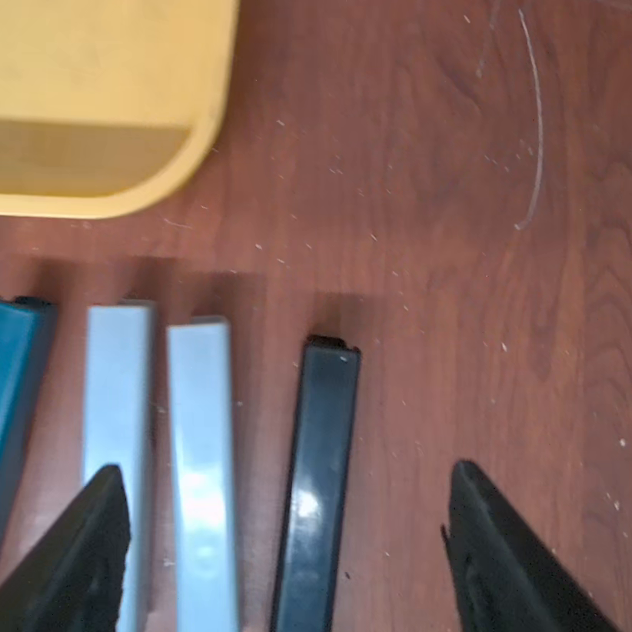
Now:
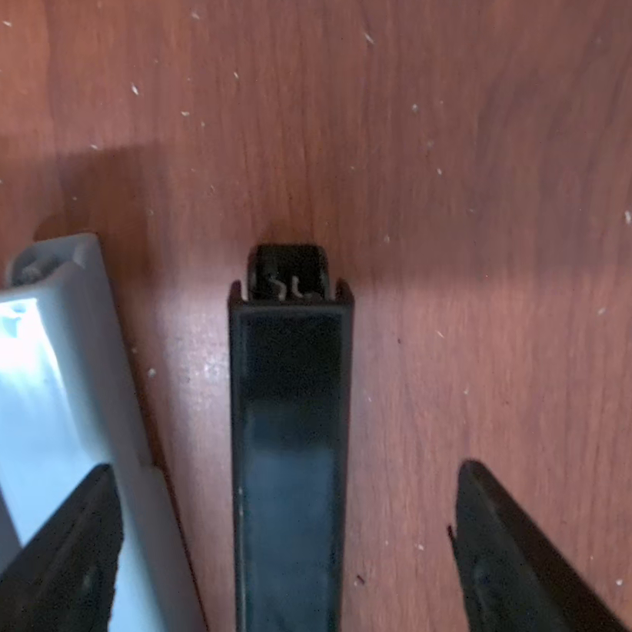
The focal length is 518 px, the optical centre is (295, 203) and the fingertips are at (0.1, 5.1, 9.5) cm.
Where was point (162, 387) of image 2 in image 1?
[244, 414]
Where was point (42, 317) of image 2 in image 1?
[218, 341]
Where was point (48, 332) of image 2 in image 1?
[218, 350]
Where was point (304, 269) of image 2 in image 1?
[334, 345]
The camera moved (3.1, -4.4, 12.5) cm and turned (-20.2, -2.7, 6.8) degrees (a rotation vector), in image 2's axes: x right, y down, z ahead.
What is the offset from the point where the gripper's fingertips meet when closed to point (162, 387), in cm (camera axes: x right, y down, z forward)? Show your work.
Same point in image 1: (244, 414)
Lens distortion: small
Corrected for the turn = (244, 414) rotated by (20.2, 2.7, -6.8) degrees = (285, 224)
Parallax in y = 224 - 387 = -163 px
Pixels from centre = 224 - 203 = 21 px
Depth = (focal length · move down - pixels from centre · move ahead) / parallax = (518 · (-4.4) - 21 · 12.5) / (-163) = (-2279.2 - 262.5) / (-163) = -2541.7 / (-163) = 15.6 cm
Right of the camera ≈ -4.0 cm
Down from the camera ≈ 5.2 cm
Offset = (right, down, depth) - fingertips = (-4.0, 5.2, 15.6) - (0.1, 5.1, 9.5) = (-4.1, 0.1, 6.1) cm
Between the fingers? no
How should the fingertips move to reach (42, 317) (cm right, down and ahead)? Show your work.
Same point in image 1: (218, 341)
Lens distortion: small
Corrected for the turn = (218, 341) rotated by (20.2, 2.7, -6.8) degrees = (251, 162)
Parallax in x = 251 - 42 = 209 px
Pixels from centre = 251 - 295 = -44 px
Depth = (focal length · move right - pixels from centre · move ahead) / parallax = (518 · 3.1 - (-44) · 12.5) / 209 = (1605.8 - (-550)) / 209 = 2155.8 / 209 = 10.3 cm
Right of the camera ≈ -5.0 cm
Down from the camera ≈ 2.1 cm
Offset = (right, down, depth) - fingertips = (-5.0, 2.1, 10.3) - (0.1, 5.1, 9.5) = (-5.1, -3.0, 0.8) cm
Between the fingers? no
